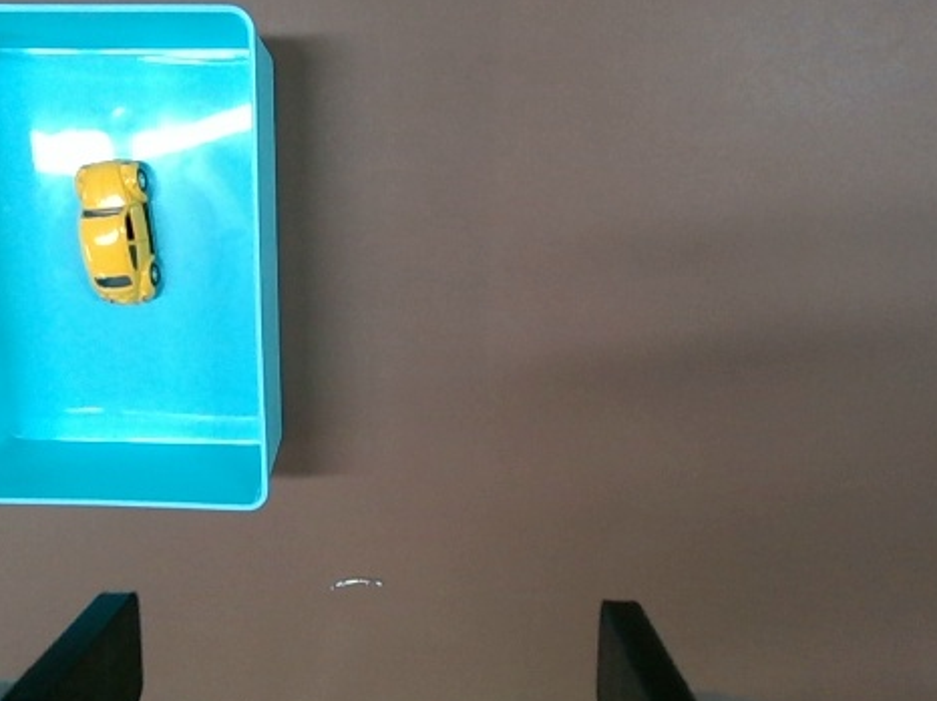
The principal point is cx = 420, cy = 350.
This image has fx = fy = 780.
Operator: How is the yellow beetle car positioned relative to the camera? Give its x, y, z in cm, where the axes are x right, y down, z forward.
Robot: [-21.7, -8.2, 55.6]
